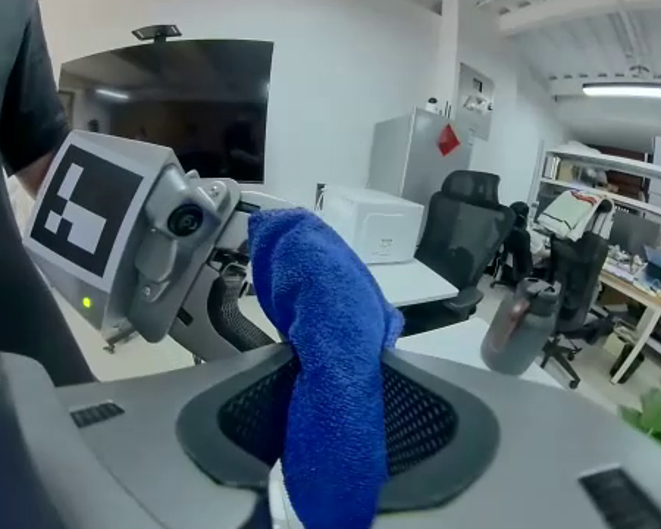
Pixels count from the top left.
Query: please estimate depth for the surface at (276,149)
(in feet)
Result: About 5 feet.
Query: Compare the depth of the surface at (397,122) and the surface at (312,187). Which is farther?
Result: The surface at (312,187).
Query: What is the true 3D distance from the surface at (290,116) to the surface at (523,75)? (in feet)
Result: About 9 feet.
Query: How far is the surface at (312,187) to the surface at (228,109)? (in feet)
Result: About 3 feet.
